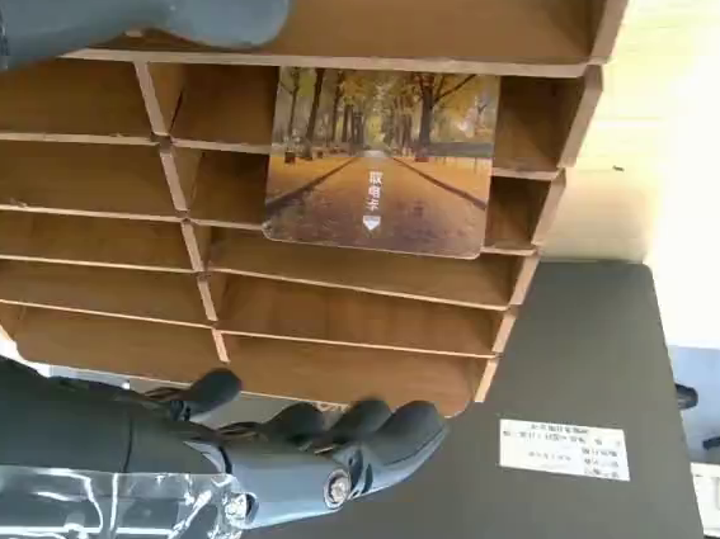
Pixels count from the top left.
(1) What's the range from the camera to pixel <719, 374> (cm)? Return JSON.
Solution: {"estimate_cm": 281.5}
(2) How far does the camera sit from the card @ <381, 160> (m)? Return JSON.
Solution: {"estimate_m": 0.134}
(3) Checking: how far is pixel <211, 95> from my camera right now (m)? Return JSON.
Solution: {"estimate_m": 0.137}
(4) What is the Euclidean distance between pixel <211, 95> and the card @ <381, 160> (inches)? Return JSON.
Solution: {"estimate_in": 1.8}
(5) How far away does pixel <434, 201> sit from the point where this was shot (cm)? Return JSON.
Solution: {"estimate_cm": 13.2}
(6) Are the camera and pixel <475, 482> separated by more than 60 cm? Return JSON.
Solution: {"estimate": false}
